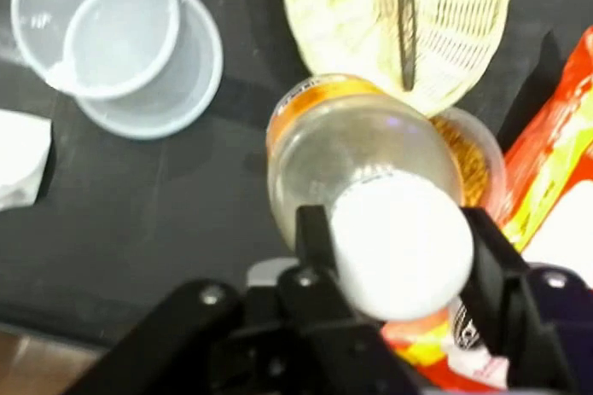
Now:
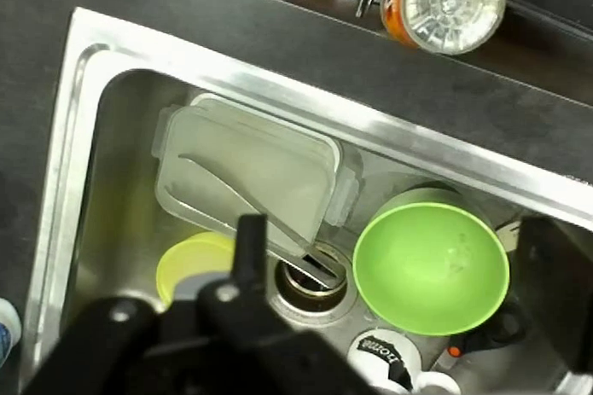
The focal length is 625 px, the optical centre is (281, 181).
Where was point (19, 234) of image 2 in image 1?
out of view
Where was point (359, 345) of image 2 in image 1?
out of view
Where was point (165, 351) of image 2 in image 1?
on the gripper
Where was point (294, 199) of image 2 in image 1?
out of view
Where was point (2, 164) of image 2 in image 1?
out of view
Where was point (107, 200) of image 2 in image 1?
out of view
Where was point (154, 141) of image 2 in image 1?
out of view
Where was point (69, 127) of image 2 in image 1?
out of view
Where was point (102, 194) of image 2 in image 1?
out of view
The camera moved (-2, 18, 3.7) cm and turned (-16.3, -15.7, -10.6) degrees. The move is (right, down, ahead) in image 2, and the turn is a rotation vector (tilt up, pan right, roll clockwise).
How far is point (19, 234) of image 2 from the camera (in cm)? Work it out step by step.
Match in image 1: out of view, so can't triangulate
Depth by eye: about 67.2 cm
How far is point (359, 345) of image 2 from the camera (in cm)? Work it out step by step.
Match in image 1: out of view, so can't triangulate
Depth by eye: about 73.1 cm
